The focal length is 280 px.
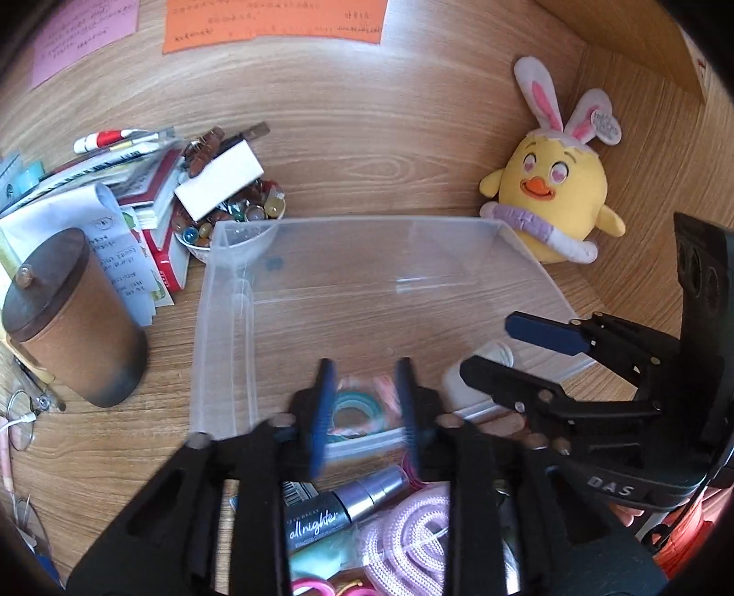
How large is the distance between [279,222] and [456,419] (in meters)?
0.172

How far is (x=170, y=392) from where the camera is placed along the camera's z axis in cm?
16.7

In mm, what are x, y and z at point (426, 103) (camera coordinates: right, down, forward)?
(68, -220, 261)

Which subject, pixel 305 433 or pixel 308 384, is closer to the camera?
pixel 305 433

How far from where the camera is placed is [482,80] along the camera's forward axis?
0.247 metres

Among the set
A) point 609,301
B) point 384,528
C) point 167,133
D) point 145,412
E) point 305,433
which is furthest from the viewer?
point 609,301

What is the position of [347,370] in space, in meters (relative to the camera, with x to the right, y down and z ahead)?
(-0.015, 0.055, 0.207)

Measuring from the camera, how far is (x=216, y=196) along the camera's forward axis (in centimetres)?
19.5

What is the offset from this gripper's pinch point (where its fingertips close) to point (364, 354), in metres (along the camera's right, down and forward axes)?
(-0.002, 0.010, 0.088)

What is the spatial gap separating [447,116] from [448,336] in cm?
25.7

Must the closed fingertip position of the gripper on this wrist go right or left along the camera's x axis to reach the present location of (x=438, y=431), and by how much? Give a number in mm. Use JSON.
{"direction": "right", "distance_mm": 22}

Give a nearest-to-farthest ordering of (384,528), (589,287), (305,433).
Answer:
(305,433)
(384,528)
(589,287)

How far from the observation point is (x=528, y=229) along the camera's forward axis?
0.273 metres

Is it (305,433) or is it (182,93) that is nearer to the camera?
(305,433)

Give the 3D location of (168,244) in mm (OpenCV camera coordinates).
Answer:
(-167, -44, 191)

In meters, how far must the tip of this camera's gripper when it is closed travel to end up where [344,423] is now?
0.065

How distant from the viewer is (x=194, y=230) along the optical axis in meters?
0.201

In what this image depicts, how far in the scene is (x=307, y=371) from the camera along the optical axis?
0.662 ft

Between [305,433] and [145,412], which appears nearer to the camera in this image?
[305,433]

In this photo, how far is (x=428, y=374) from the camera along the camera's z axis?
0.214 meters

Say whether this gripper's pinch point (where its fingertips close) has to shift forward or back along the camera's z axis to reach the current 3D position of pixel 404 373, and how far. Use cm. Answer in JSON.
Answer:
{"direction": "back", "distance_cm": 2.0}

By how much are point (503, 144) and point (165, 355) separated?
1.552ft

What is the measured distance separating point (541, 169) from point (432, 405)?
1.038 ft

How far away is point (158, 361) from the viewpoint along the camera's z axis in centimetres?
18.0

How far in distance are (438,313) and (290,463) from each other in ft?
0.689

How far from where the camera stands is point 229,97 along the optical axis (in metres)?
0.193

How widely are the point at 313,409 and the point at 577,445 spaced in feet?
0.315
